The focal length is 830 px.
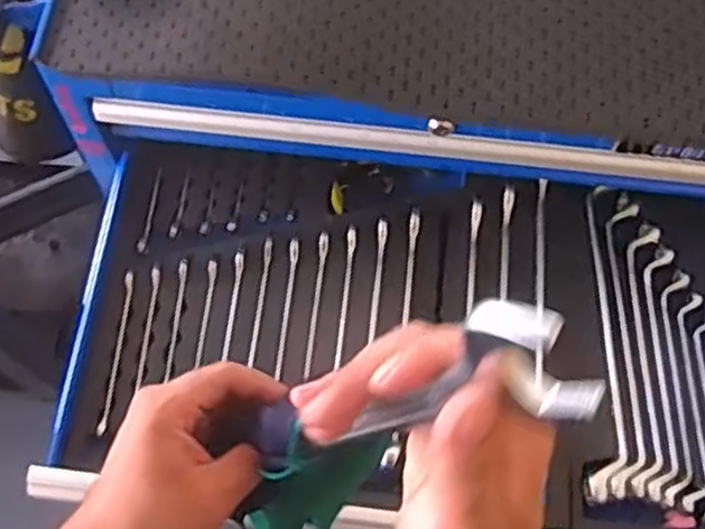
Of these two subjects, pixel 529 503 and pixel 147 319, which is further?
pixel 147 319

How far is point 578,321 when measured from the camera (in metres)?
0.750

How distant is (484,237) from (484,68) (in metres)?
0.175

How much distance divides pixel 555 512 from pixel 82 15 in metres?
0.571

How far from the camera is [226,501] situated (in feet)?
1.430

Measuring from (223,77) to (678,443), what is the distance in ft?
1.611

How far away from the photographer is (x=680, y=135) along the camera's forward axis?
2.173 ft

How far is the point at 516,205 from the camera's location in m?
0.795

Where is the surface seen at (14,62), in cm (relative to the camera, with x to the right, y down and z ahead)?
(-35.1, -21.0, 84.3)

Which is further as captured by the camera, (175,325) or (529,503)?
(175,325)

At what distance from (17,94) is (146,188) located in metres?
0.228

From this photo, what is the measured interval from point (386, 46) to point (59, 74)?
267mm

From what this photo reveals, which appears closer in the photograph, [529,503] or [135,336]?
[529,503]

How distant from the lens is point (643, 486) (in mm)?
708

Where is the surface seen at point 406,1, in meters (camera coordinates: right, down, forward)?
(0.044, -0.220, 0.689)

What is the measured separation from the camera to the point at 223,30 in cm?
66.1

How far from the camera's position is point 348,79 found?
653 mm

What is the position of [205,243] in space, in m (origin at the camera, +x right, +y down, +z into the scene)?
(-0.140, -0.020, 0.781)

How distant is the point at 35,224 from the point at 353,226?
0.986 m

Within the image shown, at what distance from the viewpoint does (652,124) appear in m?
0.660

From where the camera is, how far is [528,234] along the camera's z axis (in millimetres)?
789
